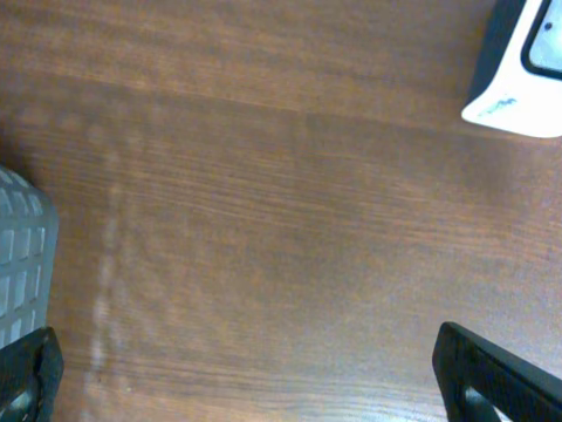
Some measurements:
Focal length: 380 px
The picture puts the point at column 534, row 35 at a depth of 28.5 centimeters.
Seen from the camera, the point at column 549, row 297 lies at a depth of 35.8 centimeters.
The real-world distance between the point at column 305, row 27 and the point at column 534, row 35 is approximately 17.7 centimeters.
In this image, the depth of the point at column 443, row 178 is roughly 35.5 centimeters.
